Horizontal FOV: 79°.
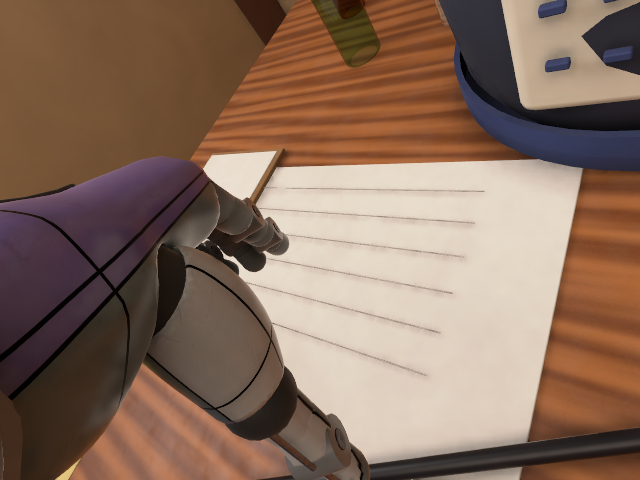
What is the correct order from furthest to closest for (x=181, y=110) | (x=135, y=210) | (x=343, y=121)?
(x=181, y=110), (x=343, y=121), (x=135, y=210)

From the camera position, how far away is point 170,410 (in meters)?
0.537

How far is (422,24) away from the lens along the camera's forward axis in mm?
734

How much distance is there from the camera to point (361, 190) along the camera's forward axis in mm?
571

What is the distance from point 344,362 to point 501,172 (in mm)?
291

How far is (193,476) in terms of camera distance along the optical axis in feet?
1.511

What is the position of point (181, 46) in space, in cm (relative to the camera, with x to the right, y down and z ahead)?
(-66.1, -92.3, 184.4)

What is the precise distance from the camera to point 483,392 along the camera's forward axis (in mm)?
348

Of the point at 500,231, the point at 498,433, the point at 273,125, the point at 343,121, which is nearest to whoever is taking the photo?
the point at 498,433

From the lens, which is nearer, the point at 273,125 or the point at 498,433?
the point at 498,433

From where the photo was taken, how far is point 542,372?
33.6 centimetres

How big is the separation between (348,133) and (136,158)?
138.8 cm

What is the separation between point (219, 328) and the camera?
8.8cm

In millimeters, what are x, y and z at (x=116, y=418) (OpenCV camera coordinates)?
(-308, 270, 585)

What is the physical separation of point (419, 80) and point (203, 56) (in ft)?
5.347

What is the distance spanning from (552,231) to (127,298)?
0.424m

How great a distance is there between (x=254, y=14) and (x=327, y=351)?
2.209 metres

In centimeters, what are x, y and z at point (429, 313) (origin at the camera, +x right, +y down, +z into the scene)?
(11.7, 7.9, 41.5)

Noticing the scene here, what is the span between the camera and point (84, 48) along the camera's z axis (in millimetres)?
1536

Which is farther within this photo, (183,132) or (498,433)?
(183,132)

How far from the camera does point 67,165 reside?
1531 millimetres

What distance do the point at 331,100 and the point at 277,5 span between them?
1880 millimetres
